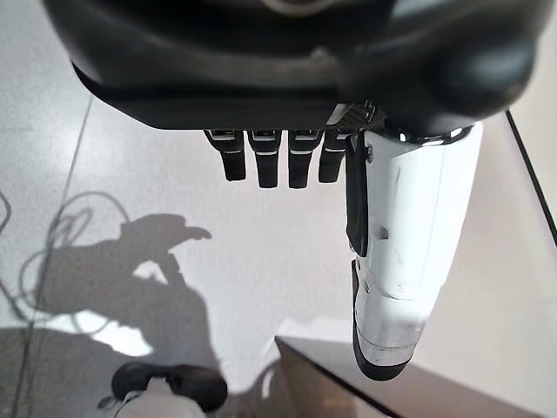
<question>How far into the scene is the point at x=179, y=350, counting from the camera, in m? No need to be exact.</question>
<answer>0.47 m</answer>
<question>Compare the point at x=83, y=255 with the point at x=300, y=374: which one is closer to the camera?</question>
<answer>the point at x=83, y=255</answer>
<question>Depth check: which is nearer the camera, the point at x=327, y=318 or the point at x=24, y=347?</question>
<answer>the point at x=24, y=347</answer>
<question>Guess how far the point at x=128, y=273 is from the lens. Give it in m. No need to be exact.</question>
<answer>0.47 m</answer>
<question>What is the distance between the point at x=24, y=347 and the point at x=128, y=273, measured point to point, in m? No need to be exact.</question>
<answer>0.15 m</answer>
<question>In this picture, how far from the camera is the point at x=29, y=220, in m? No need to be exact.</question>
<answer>0.43 m</answer>
